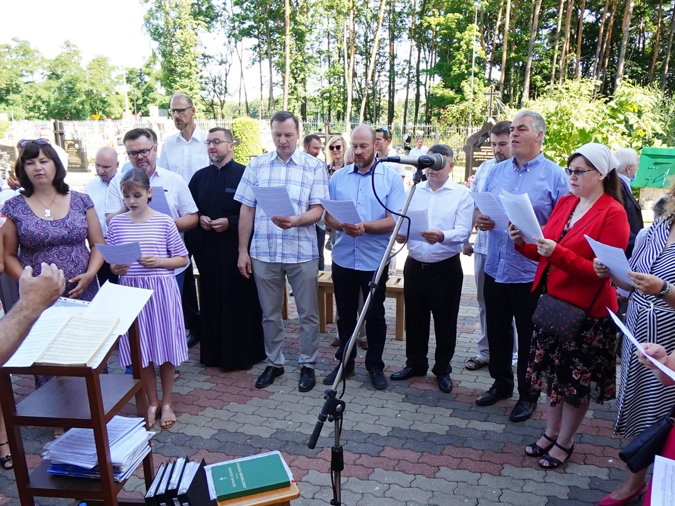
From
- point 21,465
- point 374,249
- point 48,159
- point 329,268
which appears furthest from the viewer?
point 329,268

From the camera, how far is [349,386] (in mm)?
5049

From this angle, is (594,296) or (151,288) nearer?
(594,296)

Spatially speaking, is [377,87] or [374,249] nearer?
[374,249]

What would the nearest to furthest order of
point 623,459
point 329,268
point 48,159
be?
1. point 623,459
2. point 48,159
3. point 329,268

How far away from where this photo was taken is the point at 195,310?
6.04 metres

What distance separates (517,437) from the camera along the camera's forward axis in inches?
162

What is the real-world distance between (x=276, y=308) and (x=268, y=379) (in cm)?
62

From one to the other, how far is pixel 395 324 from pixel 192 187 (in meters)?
2.59

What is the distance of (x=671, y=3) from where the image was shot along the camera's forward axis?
1314 inches

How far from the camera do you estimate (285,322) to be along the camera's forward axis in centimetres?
677

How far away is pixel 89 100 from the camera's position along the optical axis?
56667mm

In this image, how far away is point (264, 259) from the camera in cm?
506

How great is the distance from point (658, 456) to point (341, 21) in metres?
36.4

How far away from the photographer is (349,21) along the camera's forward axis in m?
36.2

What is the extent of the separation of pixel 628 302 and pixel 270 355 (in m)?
2.99

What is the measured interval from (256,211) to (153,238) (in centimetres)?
97

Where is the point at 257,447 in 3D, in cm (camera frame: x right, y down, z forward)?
(-55, 136, 405)

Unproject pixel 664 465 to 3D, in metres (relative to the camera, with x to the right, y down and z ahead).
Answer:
(1.11, 0.72, 1.89)

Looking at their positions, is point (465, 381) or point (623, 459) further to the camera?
point (465, 381)

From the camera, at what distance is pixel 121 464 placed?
277 cm

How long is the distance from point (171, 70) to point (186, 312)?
36.9 metres

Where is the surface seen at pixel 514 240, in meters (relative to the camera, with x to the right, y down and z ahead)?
(1.21, -0.08, 3.96)
